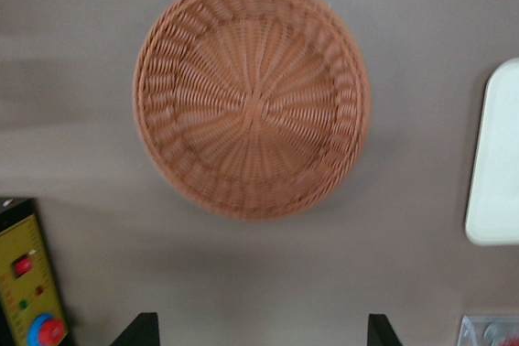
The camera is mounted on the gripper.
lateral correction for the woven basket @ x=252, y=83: left
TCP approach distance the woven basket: 335 millimeters
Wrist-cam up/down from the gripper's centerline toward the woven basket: up
